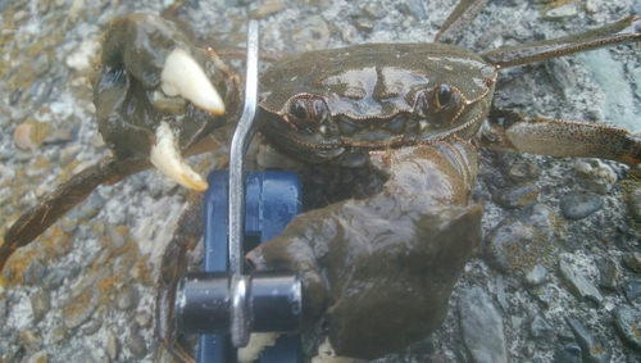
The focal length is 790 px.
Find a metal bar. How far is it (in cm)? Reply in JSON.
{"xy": [240, 195], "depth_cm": 16.8}
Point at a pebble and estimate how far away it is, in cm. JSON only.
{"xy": [519, 239], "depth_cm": 20.0}
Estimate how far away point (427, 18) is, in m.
0.245
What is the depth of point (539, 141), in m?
0.199
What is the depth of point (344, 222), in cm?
15.2
